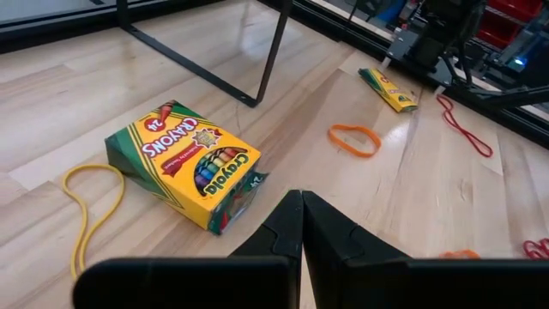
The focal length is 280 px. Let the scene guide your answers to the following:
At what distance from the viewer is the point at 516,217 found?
320mm

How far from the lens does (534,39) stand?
293.7 cm

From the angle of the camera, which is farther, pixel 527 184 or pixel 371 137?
pixel 527 184

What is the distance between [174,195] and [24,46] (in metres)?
0.243

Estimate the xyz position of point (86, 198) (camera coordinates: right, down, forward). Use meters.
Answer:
(-0.135, 0.029, 0.194)

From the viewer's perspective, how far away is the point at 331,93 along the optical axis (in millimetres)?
392

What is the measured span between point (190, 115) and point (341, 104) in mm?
217

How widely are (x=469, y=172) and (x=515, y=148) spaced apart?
16.5 centimetres

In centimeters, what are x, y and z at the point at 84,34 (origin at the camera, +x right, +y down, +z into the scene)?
(-22.5, -14.3, 32.1)

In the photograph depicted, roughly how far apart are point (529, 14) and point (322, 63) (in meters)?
3.898

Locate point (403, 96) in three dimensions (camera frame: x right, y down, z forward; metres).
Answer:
(0.192, -0.091, 0.418)

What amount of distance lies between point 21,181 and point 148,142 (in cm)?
8.6

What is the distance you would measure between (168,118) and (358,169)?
19.5 centimetres

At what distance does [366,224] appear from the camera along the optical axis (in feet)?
0.822

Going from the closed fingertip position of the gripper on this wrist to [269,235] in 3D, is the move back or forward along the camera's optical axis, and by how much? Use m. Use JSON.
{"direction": "back", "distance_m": 0.040}

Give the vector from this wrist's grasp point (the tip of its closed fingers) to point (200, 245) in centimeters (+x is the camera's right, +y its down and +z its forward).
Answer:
(-6.4, 4.4, 8.6)

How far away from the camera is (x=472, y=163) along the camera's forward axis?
372mm

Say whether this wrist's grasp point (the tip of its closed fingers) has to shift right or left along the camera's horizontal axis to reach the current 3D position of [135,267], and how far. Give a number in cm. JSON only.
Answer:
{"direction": "left", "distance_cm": 2.8}

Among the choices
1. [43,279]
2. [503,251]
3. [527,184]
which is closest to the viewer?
[43,279]

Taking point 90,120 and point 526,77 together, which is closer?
point 90,120

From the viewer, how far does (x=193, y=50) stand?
0.366 m

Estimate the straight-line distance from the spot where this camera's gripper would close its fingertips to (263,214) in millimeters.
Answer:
122

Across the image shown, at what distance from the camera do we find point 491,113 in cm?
48.4

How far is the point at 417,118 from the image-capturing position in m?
0.414

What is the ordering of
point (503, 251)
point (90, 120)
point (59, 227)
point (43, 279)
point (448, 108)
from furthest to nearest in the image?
1. point (448, 108)
2. point (503, 251)
3. point (90, 120)
4. point (59, 227)
5. point (43, 279)

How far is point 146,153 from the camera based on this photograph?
0.661 ft

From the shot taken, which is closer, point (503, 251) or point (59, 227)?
point (59, 227)
